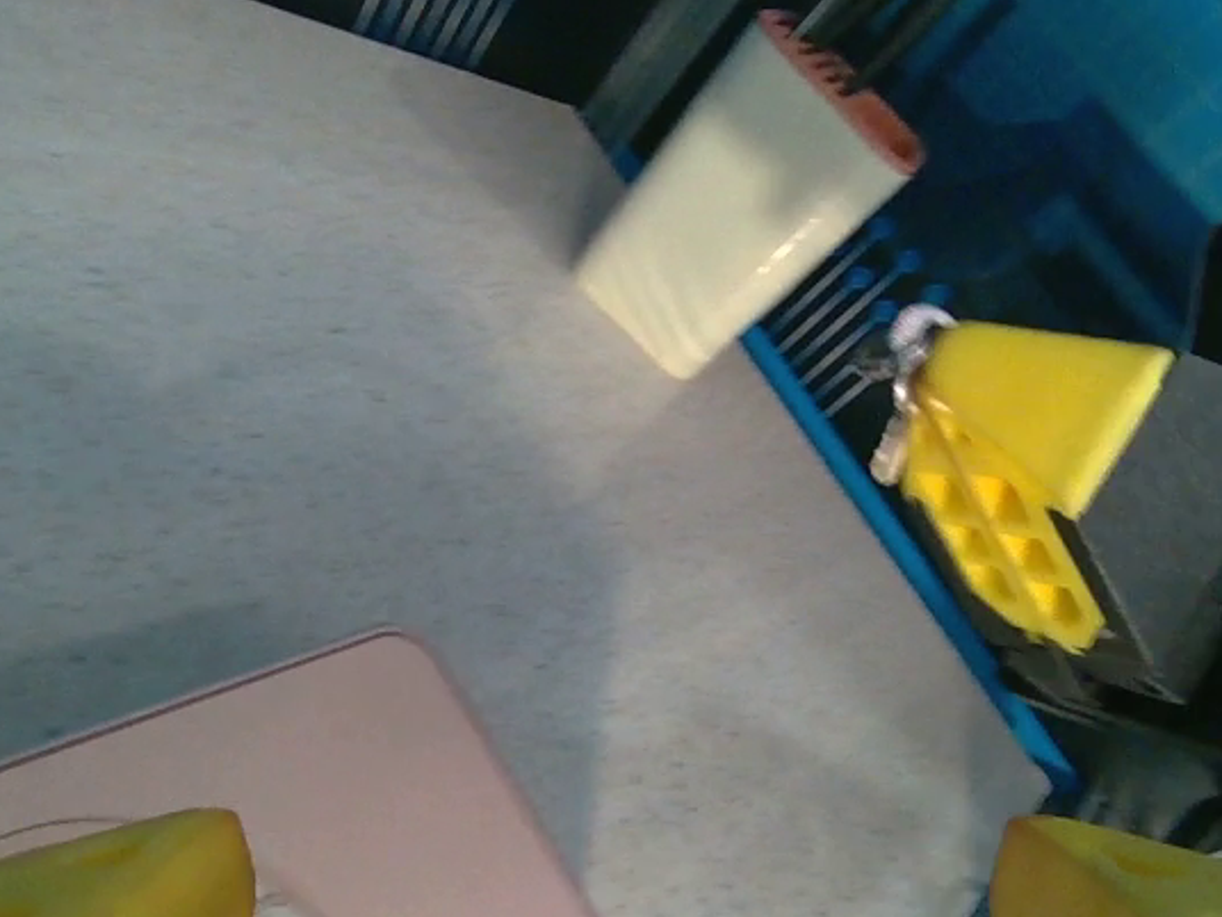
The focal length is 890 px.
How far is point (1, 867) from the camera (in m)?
0.077
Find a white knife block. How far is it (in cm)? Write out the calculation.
Location: (776, 163)
Edges: (618, 320), (851, 79)
Apparent span = √((851 − 618)² + (320 − 79)²) = 335 px
Real span ≈ 21.0 cm
Distance from the camera = focal length × real span ÷ apparent span = 890 × 21.0 ÷ 335 = 55.8 cm
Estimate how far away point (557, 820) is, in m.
0.358
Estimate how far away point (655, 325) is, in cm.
61.6
